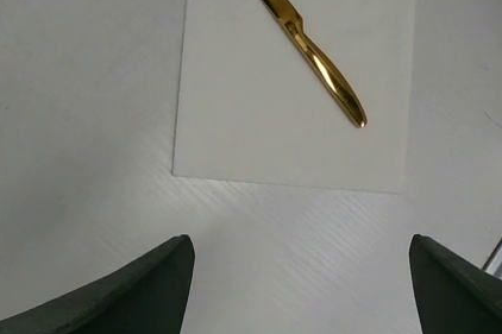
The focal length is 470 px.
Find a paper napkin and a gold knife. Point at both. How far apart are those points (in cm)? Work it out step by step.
Paper napkin: at (243, 102), depth ~ 36.8 cm
Gold knife: at (284, 13), depth ~ 37.8 cm
Difference across the image ~ 8.1 cm
Depth difference = 37.8 - 36.8 = 1.0 cm
Distance = sqrt(difference across the image**2 + depth difference**2) = sqrt(8.1**2 + 1.0**2) = 8.2 cm
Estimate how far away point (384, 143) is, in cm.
41.0
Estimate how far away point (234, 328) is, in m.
0.363
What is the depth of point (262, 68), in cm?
37.4
